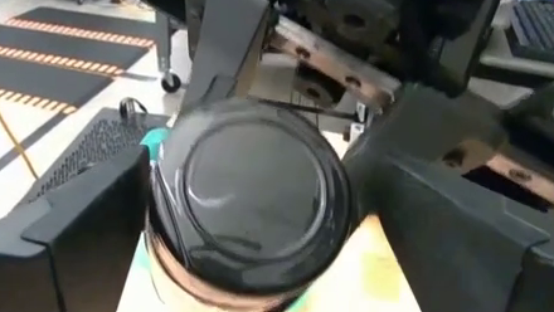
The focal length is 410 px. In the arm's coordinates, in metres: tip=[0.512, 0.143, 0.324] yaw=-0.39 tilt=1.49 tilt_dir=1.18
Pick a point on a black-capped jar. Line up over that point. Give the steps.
Black-capped jar: at (247, 230)
Spot straight below the gripper: (258, 169)
Offset right in the image: about -0.005 m
Offset up in the image: about -0.027 m
Image right, in the arm's axes = (cos(yaw), sin(yaw)) = (cos(-0.39), sin(-0.39)) = (0.925, -0.380)
Image up, in the arm's axes = (-sin(yaw), cos(yaw)) = (0.380, 0.925)
Move = offset right * image right + offset up * image up = -0.005 * (0.925, -0.380) + (-0.027) * (0.380, 0.925) = (-0.015, -0.023) m
New position = tip + move = (0.512, 0.143) + (-0.015, -0.023) = (0.497, 0.120) m
Distance to move = sqrt((-0.015)^2 + (-0.023)^2) = 0.027 m
Lined up before the move (within 0.02 m)? 0.027 >= 0.02, so no
